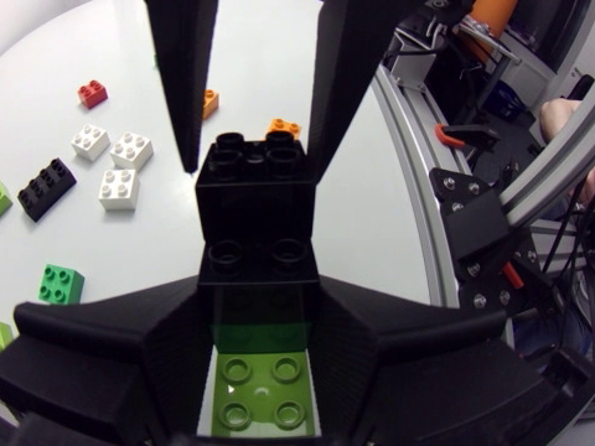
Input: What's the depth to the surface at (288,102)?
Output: Close to 13.0in.
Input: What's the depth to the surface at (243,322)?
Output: Close to 3.1in.
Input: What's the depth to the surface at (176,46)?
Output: Close to 2.3in.
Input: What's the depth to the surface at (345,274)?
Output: Close to 9.3in.
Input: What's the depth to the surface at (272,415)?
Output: Close to 2.9in.
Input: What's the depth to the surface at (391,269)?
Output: Close to 9.7in.
